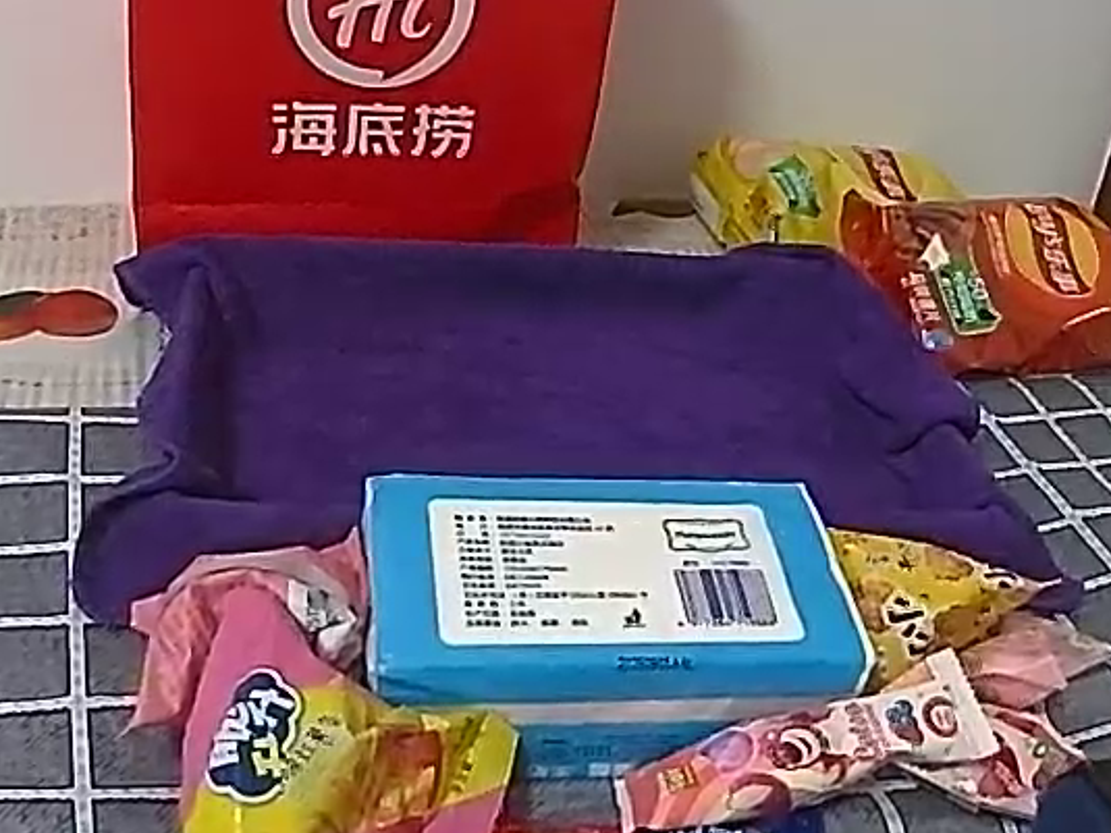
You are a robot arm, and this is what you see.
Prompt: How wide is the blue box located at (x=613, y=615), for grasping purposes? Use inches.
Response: My estimate is 3.9in.

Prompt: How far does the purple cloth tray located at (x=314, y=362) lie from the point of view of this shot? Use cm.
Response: The purple cloth tray located at (x=314, y=362) sits about 58.3cm away.

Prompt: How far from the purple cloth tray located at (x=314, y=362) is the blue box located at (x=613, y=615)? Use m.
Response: approx 0.243m

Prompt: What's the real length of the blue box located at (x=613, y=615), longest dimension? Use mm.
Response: Roughly 156mm at its longest.

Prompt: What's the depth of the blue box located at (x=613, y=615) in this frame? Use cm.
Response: The depth is 38.9cm.

